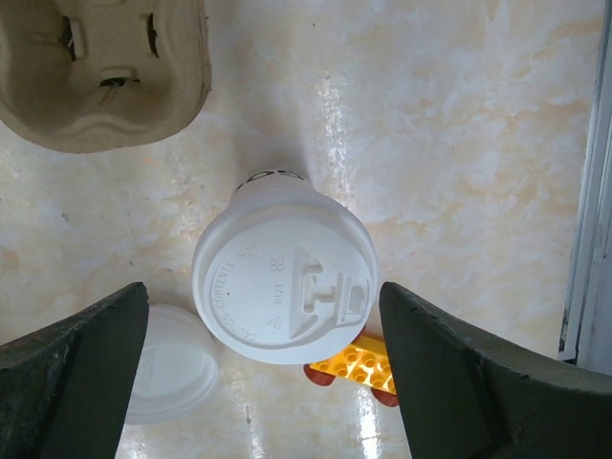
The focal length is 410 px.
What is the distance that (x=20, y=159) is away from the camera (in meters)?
0.262

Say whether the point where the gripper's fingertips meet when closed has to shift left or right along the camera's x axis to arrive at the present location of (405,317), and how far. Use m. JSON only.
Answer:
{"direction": "right", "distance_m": 0.044}

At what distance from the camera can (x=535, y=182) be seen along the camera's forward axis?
317mm

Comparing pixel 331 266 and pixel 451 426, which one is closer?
pixel 451 426

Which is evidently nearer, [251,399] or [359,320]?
[359,320]

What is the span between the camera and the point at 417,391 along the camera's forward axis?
11.4cm

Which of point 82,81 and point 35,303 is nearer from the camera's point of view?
point 82,81

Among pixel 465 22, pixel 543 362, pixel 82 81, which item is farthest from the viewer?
pixel 465 22

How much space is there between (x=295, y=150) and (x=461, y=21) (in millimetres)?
132

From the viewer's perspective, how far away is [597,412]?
54mm

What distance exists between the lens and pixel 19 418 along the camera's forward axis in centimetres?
6.7

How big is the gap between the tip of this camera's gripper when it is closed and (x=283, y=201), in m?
0.046

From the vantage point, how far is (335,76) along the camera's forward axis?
0.270m

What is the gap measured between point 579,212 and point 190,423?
1.206 feet

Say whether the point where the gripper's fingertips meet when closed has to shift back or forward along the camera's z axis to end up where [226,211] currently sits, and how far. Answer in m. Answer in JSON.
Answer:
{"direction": "forward", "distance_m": 0.039}

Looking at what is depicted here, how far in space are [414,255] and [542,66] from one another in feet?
0.505

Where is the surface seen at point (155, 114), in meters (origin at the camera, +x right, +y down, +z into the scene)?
(-0.075, -0.057, 0.200)

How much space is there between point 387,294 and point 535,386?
7.6 centimetres

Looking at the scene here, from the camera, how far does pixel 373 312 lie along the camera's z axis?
0.338 meters

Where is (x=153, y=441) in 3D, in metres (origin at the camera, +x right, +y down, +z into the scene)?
(-0.141, 0.196, 0.369)

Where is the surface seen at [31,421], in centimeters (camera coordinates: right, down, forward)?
(-5.0, 3.5, 7.1)

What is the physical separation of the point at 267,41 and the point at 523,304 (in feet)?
0.957

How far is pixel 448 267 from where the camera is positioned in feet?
1.100

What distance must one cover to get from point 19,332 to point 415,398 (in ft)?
1.068

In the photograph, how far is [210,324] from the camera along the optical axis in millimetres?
192

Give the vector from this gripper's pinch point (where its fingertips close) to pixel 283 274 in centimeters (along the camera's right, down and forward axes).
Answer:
(0.5, -0.1, 3.7)

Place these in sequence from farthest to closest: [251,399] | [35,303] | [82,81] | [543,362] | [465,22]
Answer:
[251,399] > [35,303] > [465,22] > [82,81] > [543,362]
